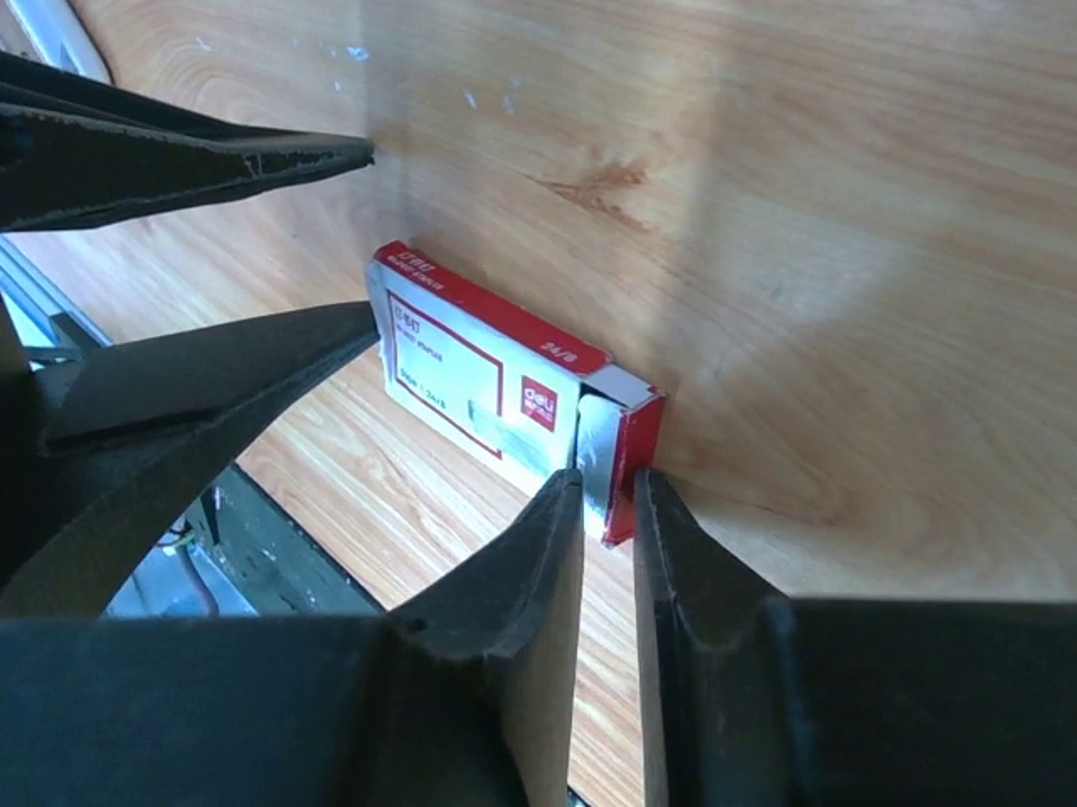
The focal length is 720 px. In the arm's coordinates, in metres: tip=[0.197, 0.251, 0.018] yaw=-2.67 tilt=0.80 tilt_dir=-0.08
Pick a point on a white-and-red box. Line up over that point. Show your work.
White-and-red box: at (512, 385)
Spot straight below the gripper: (604, 484)
Gap right in the image ≈ -0.021 m
Gap up in the image ≈ 0.018 m
Image right, in the arm's axes = (cos(yaw), sin(yaw)) = (cos(-2.67), sin(-2.67)) = (-0.891, -0.454)
Image up, in the arm's axes = (-sin(yaw), cos(yaw)) = (0.454, -0.891)
Move = gap right × image right + gap up × image up = -0.021 × (-0.891, -0.454) + 0.018 × (0.454, -0.891) = (0.027, -0.007) m
Target = tip + move = (0.197, 0.251) + (0.027, -0.007) = (0.224, 0.244) m
Length of the move = √(0.027² + (-0.007)²) = 0.028 m
Lined up before the move (within 0.02 m)? 0.028 ≥ 0.02, so no
